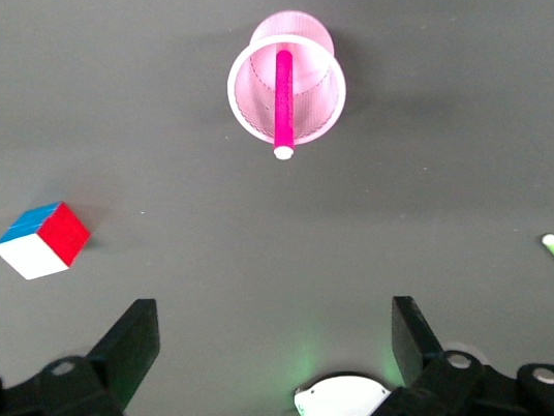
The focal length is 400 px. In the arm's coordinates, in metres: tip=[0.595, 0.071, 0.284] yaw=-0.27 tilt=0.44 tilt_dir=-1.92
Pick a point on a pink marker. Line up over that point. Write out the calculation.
Pink marker: pixel (283, 125)
Where the gripper would land: (298, 112)
Error right in the picture ≈ -0.008 m
Error up in the picture ≈ 0.010 m (measured parallel to the ground, though from here the point appears below the landing spot)
Picture right, in the arm's axes = (cos(yaw), sin(yaw)) = (cos(-0.27), sin(-0.27)) = (0.964, -0.267)
Picture up, in the arm's axes = (-sin(yaw), cos(yaw)) = (0.267, 0.964)
Move = error right × picture right + error up × picture up = -0.008 × (0.964, -0.267) + 0.010 × (0.267, 0.964) = (-0.005, 0.012) m
Target = tip + move = (0.595, 0.071) + (-0.005, 0.012) = (0.590, 0.083) m
Length of the move = √((-0.005)² + 0.012²) = 0.013 m
Lined up before the move (within 0.02 m)? 0.013 < 0.02, so yes
